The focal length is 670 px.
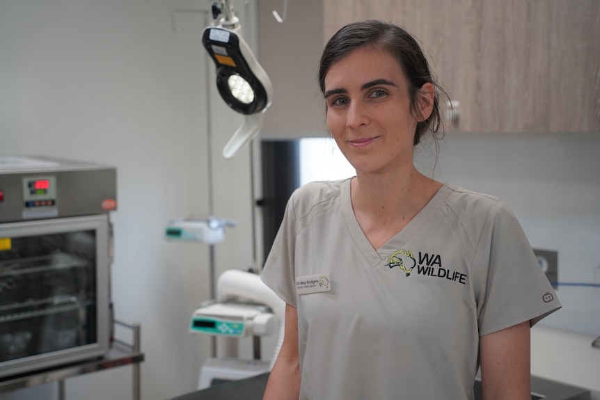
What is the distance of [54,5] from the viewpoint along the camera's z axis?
8.90 feet

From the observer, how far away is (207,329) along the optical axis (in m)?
2.30

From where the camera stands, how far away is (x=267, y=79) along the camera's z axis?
1.45 metres

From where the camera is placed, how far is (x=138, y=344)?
2367 millimetres

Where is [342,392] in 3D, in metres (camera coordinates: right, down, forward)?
(0.07, 0.33, 1.15)

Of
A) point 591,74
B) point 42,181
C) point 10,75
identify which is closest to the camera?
point 591,74

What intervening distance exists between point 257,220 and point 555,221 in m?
1.53

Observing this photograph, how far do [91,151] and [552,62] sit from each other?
1928mm

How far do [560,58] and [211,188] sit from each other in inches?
71.1

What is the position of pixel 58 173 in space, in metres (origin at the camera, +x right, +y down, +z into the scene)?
(-0.76, -0.08, 2.08)

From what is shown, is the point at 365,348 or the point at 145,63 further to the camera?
the point at 145,63

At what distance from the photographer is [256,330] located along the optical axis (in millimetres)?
2193

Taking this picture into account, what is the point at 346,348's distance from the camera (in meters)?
1.14

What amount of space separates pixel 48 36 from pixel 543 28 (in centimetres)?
195

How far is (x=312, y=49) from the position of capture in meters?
2.83

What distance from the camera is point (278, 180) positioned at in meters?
3.19

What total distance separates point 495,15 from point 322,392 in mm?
1105

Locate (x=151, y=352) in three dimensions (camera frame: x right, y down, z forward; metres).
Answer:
(-0.69, 0.70, 3.08)

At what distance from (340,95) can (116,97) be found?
196 cm

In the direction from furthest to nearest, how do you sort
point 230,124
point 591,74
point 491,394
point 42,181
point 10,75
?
point 230,124 → point 10,75 → point 42,181 → point 591,74 → point 491,394

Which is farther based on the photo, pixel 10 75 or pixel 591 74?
pixel 10 75

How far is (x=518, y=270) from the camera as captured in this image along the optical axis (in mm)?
1077

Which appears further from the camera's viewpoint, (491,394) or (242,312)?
(242,312)
